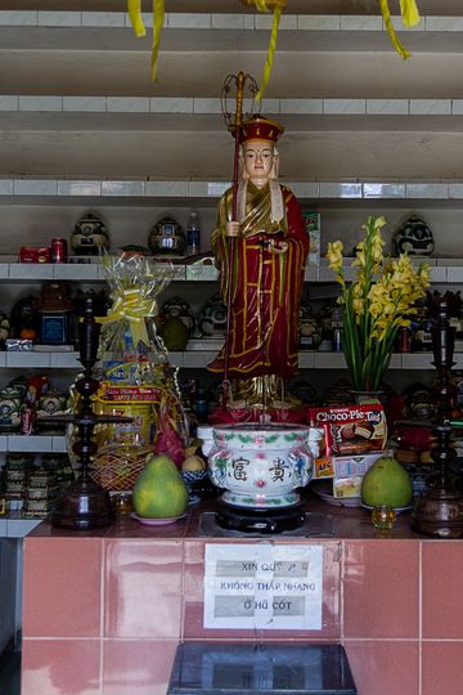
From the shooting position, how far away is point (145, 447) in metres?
2.49

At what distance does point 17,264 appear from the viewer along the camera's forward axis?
3840mm

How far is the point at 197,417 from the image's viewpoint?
337 cm

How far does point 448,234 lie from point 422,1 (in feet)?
3.48

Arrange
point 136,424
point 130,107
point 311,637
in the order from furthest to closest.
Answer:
1. point 130,107
2. point 136,424
3. point 311,637

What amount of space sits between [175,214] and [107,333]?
1.62m

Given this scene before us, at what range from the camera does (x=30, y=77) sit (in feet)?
13.7

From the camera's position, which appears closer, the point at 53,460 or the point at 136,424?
the point at 136,424

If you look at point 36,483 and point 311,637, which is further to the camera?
point 36,483

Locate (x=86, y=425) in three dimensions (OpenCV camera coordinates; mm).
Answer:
(-338, 180, 2198)

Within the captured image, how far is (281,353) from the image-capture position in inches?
116

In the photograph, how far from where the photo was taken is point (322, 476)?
2423 mm

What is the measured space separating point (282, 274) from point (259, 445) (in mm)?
946

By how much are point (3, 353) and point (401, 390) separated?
171 centimetres

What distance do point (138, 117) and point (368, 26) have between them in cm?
101

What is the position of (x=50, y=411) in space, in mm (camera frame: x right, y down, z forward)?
(-735, 256, 3819)

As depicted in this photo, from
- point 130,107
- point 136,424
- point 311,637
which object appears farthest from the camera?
point 130,107

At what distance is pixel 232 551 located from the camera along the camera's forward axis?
2.08m

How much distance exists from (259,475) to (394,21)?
97.8 inches

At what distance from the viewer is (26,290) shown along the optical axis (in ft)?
13.7

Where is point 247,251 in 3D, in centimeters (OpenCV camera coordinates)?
(5, -30, 294)

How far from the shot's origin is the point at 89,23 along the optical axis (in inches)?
145

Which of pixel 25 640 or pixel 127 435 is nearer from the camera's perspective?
pixel 25 640
